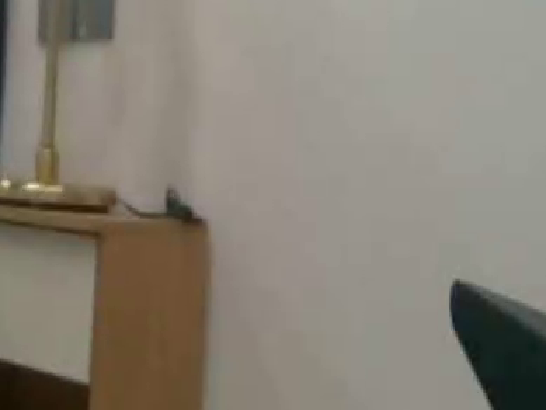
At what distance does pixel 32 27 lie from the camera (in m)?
1.307

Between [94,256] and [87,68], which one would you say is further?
[87,68]

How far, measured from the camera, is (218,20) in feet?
3.865

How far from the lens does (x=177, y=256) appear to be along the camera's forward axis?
105.1cm

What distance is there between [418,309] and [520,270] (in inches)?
5.35

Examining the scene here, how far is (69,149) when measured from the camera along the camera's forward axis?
1276 millimetres

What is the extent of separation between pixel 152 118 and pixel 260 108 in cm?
20.2

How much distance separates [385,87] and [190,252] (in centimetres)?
34.4

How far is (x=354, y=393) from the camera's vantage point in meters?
1.090

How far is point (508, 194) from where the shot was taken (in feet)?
3.362

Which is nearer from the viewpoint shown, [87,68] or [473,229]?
[473,229]

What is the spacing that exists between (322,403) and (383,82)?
378 mm

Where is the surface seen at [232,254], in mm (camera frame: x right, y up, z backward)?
(-72, -62, -1162)

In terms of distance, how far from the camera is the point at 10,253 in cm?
90.7

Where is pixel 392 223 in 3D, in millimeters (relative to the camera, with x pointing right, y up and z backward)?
(167, -22, -1076)

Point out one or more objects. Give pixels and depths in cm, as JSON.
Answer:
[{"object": "wooden nightstand", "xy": [55, 407], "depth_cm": 123.1}]

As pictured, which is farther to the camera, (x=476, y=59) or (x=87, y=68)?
(x=87, y=68)

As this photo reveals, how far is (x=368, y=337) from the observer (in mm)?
1085
